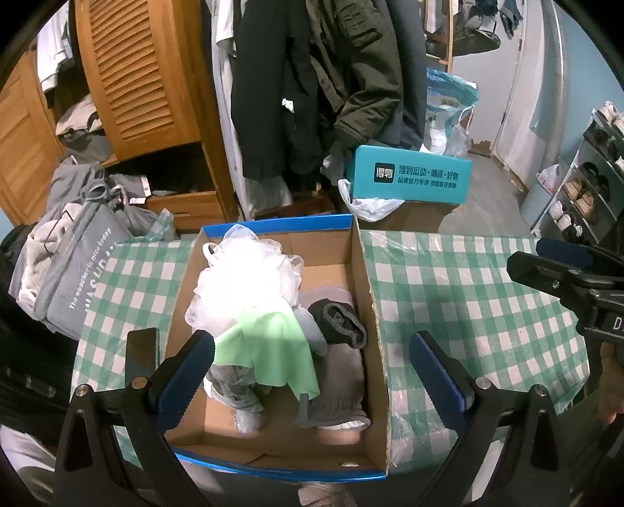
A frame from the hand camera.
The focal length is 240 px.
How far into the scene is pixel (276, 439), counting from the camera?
From the viewpoint of this photo, pixel (276, 439) is 24.7 cm away.
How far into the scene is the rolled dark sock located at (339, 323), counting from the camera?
From the viewpoint of this photo, the rolled dark sock located at (339, 323) is 25.8 cm away.
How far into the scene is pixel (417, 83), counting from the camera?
From the viewpoint of this photo, pixel (417, 83) is 39.6 cm away.
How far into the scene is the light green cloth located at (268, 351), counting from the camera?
From the viewpoint of this photo, the light green cloth located at (268, 351) is 24.0 cm away.
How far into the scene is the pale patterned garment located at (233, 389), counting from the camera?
From the viewpoint of this photo, the pale patterned garment located at (233, 389) is 23.1 cm away.
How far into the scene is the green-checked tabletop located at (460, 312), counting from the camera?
From the viewpoint of this photo, the green-checked tabletop located at (460, 312) is 35.4 cm away.
